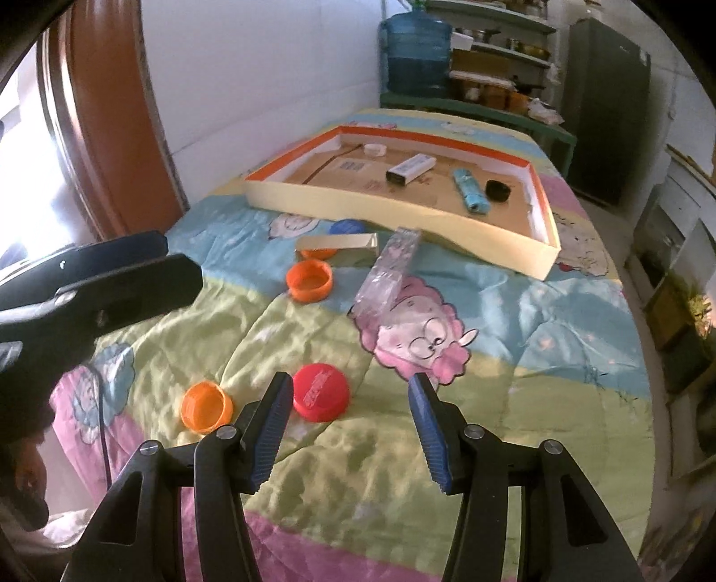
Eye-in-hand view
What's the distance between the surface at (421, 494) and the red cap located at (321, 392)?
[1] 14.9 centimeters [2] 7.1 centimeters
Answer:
2
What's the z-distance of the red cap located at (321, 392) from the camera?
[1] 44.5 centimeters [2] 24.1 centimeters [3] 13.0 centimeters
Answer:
3
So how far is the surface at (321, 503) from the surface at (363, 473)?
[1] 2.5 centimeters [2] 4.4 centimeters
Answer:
1
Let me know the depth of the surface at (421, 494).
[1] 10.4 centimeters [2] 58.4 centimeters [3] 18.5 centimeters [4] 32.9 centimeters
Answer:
1
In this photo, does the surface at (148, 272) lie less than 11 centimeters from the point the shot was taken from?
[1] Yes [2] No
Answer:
1
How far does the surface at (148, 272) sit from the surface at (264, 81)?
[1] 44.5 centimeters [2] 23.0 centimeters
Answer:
1
